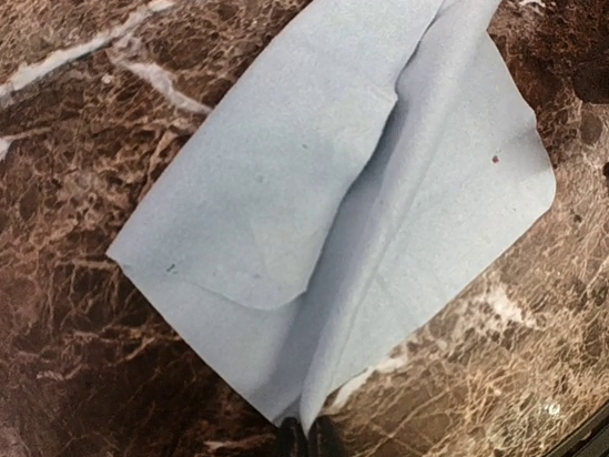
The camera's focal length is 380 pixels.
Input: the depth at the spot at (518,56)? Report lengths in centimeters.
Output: Roughly 10.4 centimeters from the viewpoint.
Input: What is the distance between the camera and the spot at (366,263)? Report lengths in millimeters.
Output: Roughly 91 millimeters from the viewpoint.
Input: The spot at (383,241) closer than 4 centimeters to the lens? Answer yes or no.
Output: No
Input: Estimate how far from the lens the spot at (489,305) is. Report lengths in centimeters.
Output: Looks like 10.6 centimeters.
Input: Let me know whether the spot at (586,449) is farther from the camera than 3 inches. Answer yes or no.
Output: Yes
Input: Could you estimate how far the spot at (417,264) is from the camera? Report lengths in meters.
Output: The depth is 0.099 meters.
